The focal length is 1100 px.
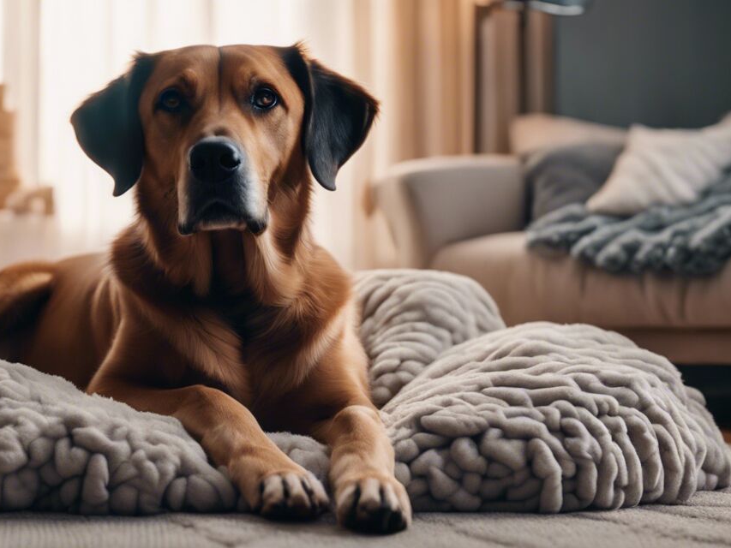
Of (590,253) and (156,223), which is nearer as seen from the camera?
(156,223)

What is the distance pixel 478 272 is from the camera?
331 centimetres

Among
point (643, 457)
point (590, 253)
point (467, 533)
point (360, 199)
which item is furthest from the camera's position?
point (360, 199)

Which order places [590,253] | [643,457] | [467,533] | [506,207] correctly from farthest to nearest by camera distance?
[506,207]
[590,253]
[643,457]
[467,533]

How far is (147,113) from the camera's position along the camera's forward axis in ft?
5.71

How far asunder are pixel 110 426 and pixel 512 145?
355 cm

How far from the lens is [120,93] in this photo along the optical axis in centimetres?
180

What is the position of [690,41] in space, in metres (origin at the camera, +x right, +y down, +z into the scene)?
(1.40, -1.01, 4.95)

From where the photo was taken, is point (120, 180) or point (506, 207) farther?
point (506, 207)

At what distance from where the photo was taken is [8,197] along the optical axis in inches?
139

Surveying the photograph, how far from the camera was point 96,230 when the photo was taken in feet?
13.1

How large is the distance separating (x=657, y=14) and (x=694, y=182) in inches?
70.5

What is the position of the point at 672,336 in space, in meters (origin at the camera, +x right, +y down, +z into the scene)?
(0.75, 0.16, 2.81)

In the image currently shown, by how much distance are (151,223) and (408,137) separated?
118 inches

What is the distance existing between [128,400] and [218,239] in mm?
284

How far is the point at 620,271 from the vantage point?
285 centimetres

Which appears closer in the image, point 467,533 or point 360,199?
point 467,533

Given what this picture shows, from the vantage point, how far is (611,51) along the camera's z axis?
4907mm

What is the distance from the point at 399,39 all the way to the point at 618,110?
1.05 metres

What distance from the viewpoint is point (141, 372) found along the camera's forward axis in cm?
162

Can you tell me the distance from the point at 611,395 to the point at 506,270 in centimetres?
172

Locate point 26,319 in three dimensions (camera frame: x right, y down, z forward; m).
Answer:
(-0.72, 0.10, 2.28)

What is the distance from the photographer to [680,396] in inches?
66.6
